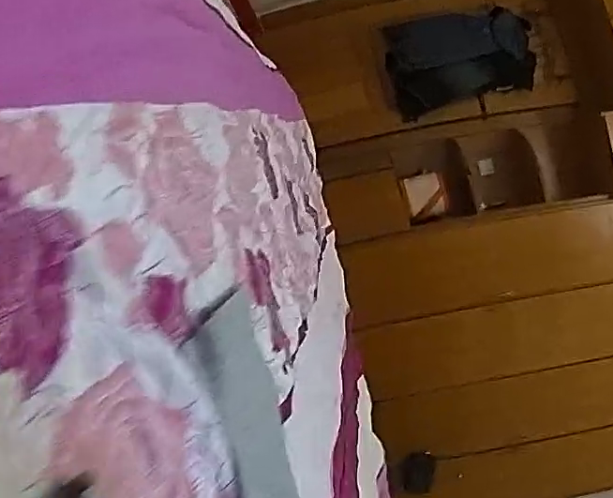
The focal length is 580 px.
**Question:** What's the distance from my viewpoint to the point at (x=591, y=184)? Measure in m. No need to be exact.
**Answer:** 2.93 m

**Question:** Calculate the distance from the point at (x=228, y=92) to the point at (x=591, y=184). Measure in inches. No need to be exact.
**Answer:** 113 in

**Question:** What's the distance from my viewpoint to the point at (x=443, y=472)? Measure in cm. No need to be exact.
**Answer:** 288 cm

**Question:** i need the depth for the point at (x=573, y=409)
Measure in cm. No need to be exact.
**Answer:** 276 cm

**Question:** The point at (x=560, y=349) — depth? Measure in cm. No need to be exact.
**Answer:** 273 cm

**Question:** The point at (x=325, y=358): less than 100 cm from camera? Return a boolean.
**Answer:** true

